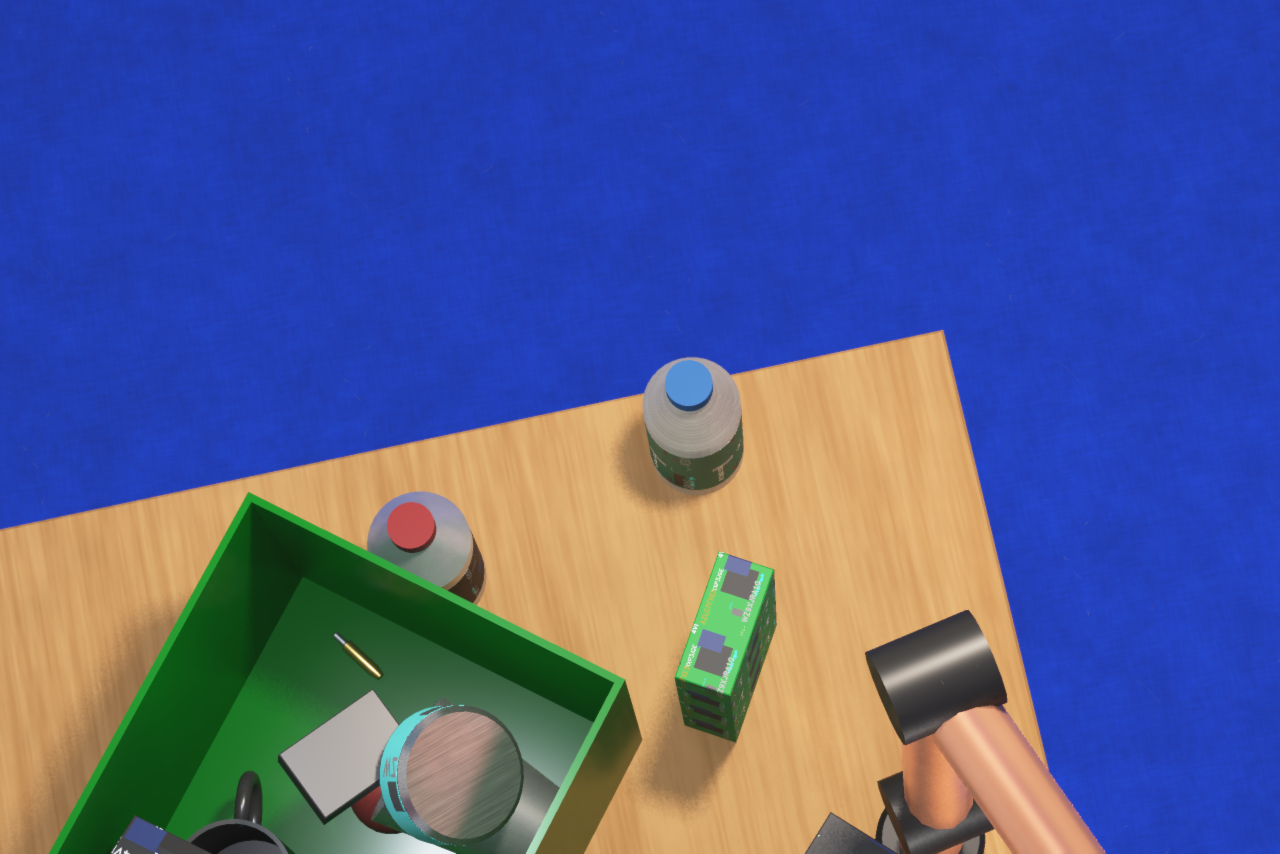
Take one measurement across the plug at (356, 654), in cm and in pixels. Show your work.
True size ≈ 4.4 cm
Opposite edges: (334, 633), (381, 677)
Apparent size = √((381 - 334)² + (677 - 633)²) = 64 px
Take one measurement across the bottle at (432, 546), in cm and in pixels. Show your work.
True size ≈ 5.2 cm
Opposite edges: (419, 575), (454, 504)
Apparent size = √((454 - 419)² + (575 - 504)²) = 79 px
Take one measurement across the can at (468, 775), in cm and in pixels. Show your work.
True size ≈ 8.9 cm
Opposite edges: (379, 775), (523, 775)
Apparent size = 523 - 379 = 144 px
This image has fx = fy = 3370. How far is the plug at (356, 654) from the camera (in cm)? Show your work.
Depth = focal length × true size / apparent size = 3370 × 4.4 / 64 = 231.7 cm
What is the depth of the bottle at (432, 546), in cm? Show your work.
Depth = focal length × true size / apparent size = 3370 × 5.2 / 79 = 221.8 cm
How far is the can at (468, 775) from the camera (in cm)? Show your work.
Depth = focal length × true size / apparent size = 3370 × 8.9 / 144 = 208.3 cm
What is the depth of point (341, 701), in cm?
224.7
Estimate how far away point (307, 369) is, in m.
3.162
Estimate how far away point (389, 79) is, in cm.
323.2
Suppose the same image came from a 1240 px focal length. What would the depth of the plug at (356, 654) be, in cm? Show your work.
Depth = focal length × true size / apparent size = 1240 × 4.4 / 64 = 85.2 cm
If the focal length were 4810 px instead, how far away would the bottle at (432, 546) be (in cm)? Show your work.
Depth = focal length × true size / apparent size = 4810 × 5.2 / 79 = 316.6 cm
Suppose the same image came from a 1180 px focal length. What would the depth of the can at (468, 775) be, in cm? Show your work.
Depth = focal length × true size / apparent size = 1180 × 8.9 / 144 = 72.9 cm
